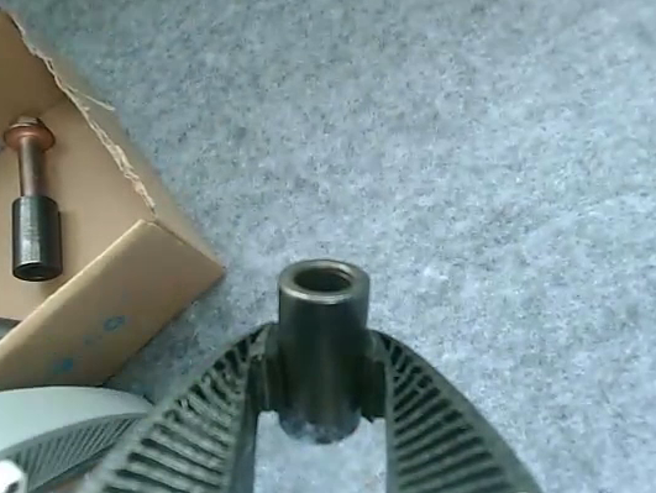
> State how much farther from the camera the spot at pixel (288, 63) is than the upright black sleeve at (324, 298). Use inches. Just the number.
5.9
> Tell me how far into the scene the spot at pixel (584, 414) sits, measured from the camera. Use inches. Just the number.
6.4
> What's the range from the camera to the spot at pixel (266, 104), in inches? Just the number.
9.7
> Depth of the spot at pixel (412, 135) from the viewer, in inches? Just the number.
8.5
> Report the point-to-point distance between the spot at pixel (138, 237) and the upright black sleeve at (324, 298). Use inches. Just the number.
4.1
